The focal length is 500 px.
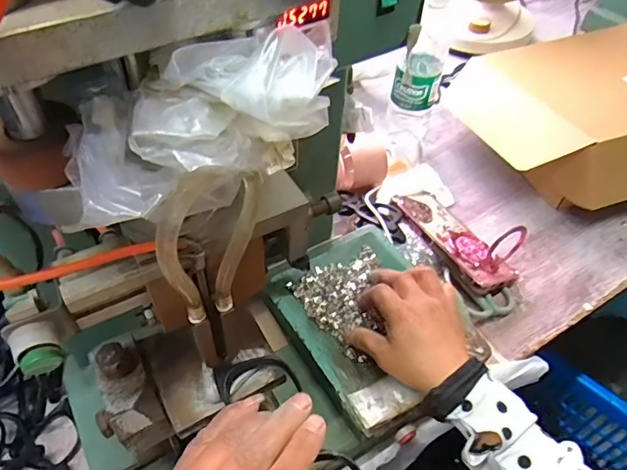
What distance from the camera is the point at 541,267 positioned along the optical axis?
63.0 cm

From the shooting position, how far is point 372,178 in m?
0.68

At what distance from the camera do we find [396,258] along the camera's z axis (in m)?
0.54

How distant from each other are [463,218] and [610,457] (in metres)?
0.60

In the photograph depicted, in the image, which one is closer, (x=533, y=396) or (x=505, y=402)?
(x=505, y=402)

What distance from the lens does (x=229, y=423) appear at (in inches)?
11.00

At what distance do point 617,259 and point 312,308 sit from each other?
415mm

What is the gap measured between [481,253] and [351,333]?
215 mm

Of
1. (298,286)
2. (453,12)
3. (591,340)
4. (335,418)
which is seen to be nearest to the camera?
(335,418)

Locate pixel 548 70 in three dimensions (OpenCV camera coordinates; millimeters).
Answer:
(504, -353, 1105)

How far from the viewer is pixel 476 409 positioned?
0.39 metres

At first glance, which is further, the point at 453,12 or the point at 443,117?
the point at 453,12

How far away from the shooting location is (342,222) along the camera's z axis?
2.105 feet

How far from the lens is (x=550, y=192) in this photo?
27.40 inches

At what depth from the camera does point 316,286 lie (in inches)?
20.36

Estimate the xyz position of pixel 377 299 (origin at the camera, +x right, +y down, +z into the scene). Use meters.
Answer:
(0.058, 0.059, 0.457)

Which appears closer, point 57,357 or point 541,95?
point 57,357

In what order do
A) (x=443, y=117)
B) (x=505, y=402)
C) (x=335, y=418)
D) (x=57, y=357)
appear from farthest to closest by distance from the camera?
(x=443, y=117)
(x=335, y=418)
(x=505, y=402)
(x=57, y=357)

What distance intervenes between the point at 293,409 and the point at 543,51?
1069 millimetres

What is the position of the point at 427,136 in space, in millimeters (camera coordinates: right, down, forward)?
(181, -156, 805)

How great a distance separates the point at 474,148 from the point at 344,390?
1.575 feet

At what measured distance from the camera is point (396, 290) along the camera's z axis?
0.47 metres

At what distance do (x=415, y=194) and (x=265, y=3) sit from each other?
1.797 ft
